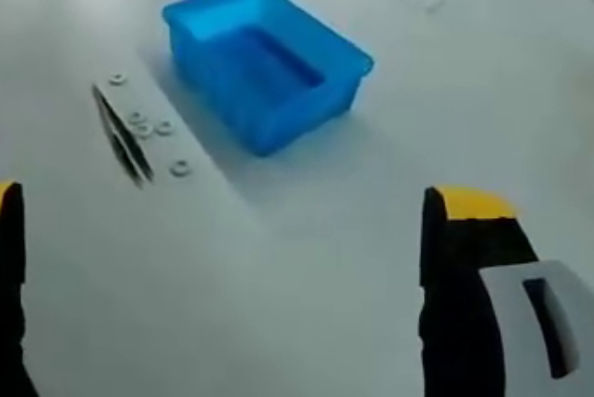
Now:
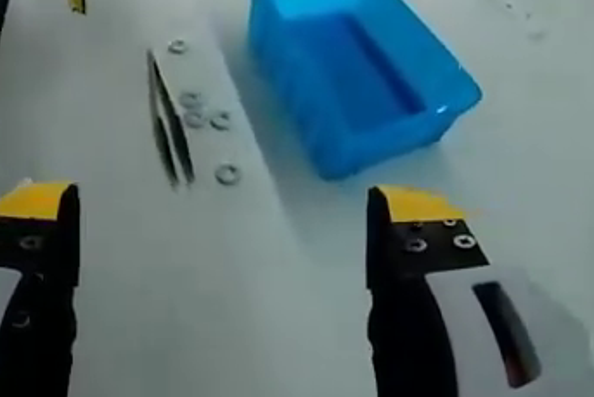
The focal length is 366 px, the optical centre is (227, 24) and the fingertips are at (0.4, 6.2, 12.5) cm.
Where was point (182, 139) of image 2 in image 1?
[136, 149]
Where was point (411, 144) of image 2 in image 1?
[325, 114]
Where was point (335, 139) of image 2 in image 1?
[256, 119]
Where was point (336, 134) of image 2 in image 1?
[256, 114]
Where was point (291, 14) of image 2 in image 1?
[205, 35]
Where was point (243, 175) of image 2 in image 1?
[192, 167]
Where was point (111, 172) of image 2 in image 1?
[85, 185]
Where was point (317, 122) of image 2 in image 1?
[242, 113]
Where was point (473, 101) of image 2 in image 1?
[367, 68]
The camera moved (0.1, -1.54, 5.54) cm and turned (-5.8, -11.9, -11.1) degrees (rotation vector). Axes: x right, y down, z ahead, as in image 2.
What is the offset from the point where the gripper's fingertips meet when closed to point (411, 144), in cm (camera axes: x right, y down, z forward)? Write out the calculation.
In image 1: (325, 114)
Lens distortion: too large to triangulate
Estimated depth ~ 21.1 cm
Right of the camera ~ 12.2 cm
Down from the camera ~ 7.9 cm
Offset = (right, down, depth) - fingertips = (12.2, 7.9, 21.1) - (0.4, 6.2, 12.5) = (11.8, 1.7, 8.6) cm
Is that point where the fingertips would close? no
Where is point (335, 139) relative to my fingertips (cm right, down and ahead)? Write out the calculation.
In image 1: (256, 119)
Lens distortion: too large to triangulate
Estimated depth ~ 18.5 cm
Right of the camera ~ 5.8 cm
Down from the camera ~ 6.2 cm
Offset = (right, down, depth) - fingertips = (5.8, 6.2, 18.5) - (0.4, 6.2, 12.5) = (5.4, 0.0, 6.0) cm
Is that point where the fingertips would close? no
